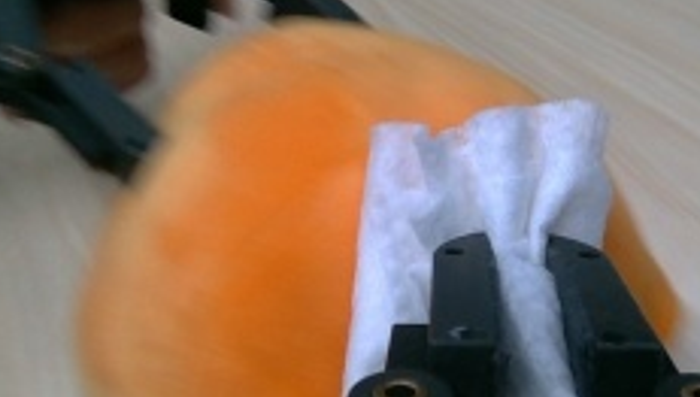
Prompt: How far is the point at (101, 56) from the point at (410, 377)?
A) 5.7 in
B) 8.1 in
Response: B)

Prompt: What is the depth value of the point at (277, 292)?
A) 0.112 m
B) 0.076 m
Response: A)

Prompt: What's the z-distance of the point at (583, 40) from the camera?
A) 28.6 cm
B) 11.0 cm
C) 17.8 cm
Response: A)

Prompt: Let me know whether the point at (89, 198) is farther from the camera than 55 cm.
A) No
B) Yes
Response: A)

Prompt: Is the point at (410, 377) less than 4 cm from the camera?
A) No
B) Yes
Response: A)

